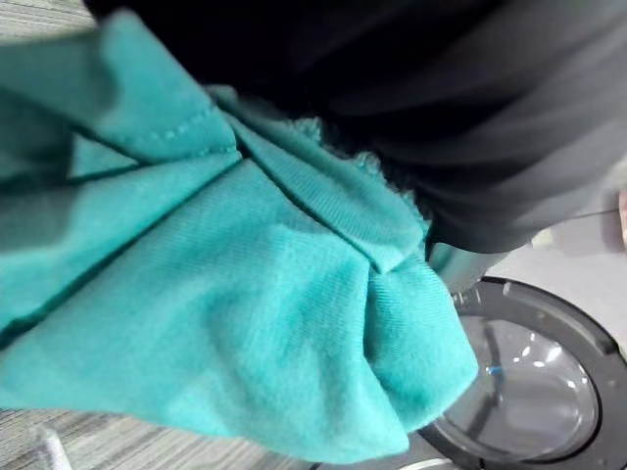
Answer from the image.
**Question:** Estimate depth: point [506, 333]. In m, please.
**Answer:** 0.529 meters

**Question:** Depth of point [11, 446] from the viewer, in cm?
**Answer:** 42.1 centimeters

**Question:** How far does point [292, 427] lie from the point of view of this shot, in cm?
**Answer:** 6.6 centimeters

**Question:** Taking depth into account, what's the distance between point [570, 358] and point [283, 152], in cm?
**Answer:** 62.6 centimeters

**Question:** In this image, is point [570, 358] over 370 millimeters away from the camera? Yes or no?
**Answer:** yes

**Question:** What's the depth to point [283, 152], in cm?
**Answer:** 6.8 centimeters

